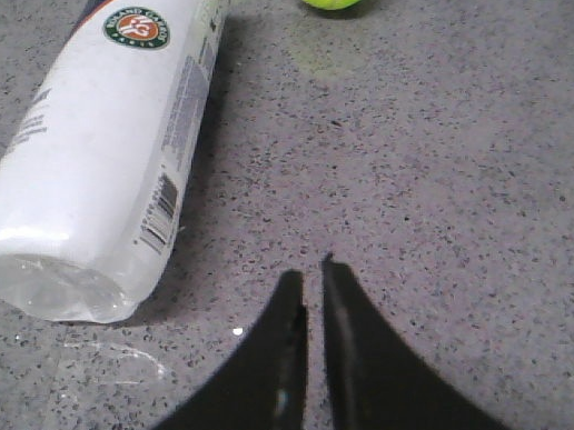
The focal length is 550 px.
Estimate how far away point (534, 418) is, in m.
0.22
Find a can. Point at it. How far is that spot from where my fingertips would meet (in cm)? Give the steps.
Where the fingertips would meet: pixel (319, 308), depth: about 11.7 cm
Can: pixel (109, 137), depth: about 21.5 cm
Ahead = object depth - fingertip depth = 21.5 - 11.7 = 9.8 cm
Right of the fingertips: about -8.0 cm
Down from the fingertips: about -4.0 cm
Distance = sqrt(ahead^2 + right^2 + down^2) = sqrt(9.8^2 + (-8.0)^2 + (-4.0)^2) = 13.3 cm
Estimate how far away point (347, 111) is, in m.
0.33
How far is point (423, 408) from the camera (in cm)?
6.6
